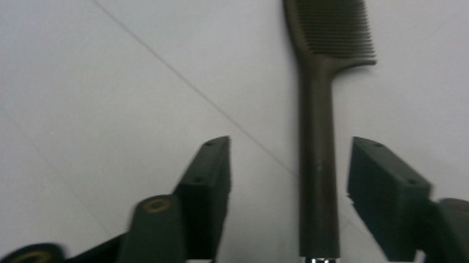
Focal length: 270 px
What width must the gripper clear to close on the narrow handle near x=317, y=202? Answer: 1.7cm
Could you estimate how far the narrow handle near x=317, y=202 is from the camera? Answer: 13.2cm
